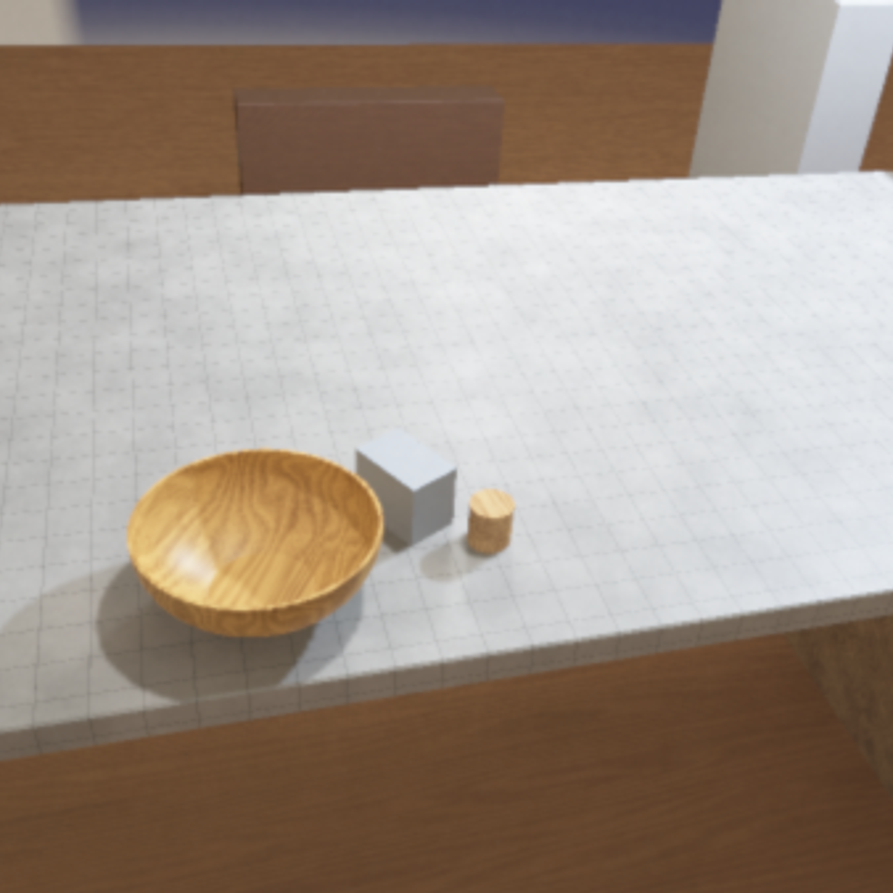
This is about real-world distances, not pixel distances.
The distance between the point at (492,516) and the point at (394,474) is 3.2 inches.
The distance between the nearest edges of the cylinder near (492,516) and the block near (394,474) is 0.6 inches.
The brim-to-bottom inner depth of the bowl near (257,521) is 2.4 inches.
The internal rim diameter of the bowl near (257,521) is 6.6 inches.
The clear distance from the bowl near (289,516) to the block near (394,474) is 1.2 inches.
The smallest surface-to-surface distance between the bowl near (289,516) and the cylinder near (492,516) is 3.1 inches.
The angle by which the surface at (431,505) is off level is 90 deg.
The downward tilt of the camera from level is 36 deg.
